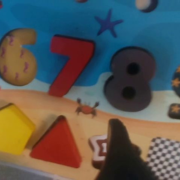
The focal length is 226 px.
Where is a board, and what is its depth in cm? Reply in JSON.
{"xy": [65, 15], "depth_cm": 14.2}
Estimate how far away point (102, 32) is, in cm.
14.1
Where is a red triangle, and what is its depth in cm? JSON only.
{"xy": [57, 144], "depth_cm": 16.0}
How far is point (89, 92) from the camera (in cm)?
15.1
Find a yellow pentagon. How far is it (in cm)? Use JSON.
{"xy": [9, 128], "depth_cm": 16.0}
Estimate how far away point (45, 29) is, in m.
0.15
